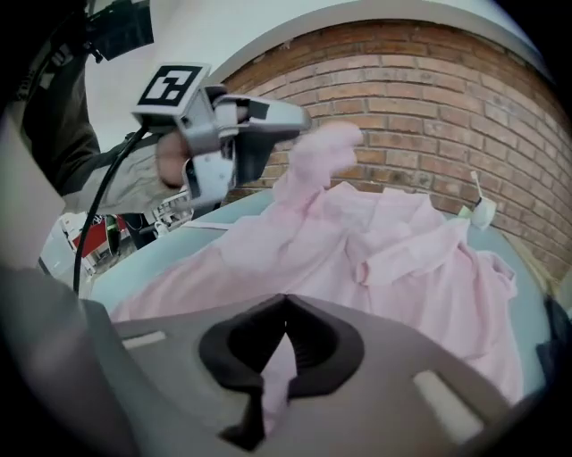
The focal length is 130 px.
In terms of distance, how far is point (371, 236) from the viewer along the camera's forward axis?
0.204 m

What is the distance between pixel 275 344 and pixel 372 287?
120 millimetres

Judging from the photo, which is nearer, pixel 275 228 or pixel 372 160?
pixel 275 228

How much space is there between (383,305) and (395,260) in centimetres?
6.9

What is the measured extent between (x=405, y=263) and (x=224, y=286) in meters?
0.244

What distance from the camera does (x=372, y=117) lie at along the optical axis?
0.327m

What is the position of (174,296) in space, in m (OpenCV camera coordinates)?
(-0.155, 0.095, 0.141)

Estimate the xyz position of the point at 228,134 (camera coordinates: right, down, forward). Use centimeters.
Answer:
(-5.8, -9.1, 11.0)

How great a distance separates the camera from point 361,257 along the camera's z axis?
17.5 cm

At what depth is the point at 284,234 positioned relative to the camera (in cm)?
25.6

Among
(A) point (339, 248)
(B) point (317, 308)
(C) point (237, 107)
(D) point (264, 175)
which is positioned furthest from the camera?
(D) point (264, 175)

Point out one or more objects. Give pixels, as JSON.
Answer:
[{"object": "pink cloth", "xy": [277, 379]}]

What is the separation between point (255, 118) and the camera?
108 mm

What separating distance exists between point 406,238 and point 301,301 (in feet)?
0.647

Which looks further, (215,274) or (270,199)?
(270,199)

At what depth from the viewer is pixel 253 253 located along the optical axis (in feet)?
0.705

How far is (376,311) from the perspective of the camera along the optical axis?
108mm

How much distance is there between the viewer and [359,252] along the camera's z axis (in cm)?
18.5
